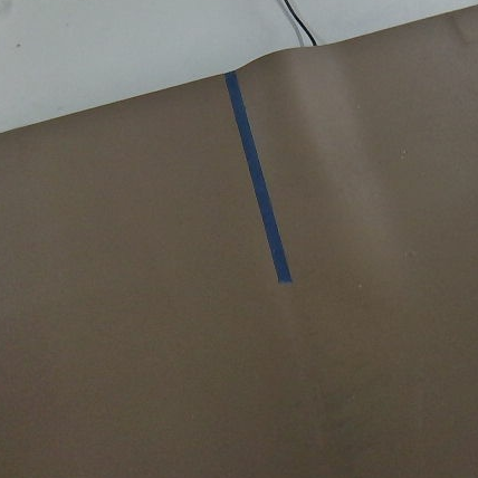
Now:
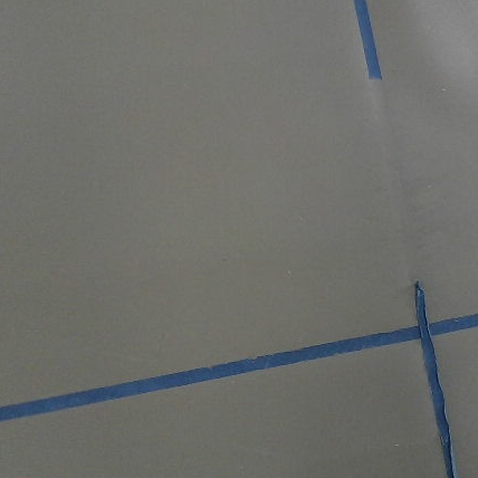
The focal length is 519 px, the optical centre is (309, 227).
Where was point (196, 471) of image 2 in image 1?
out of view
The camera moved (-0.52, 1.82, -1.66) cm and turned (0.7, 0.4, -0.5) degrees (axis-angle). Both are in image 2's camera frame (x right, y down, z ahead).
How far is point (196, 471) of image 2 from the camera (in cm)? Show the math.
In image 1: out of view, so can't triangulate
Depth: about 37.9 cm
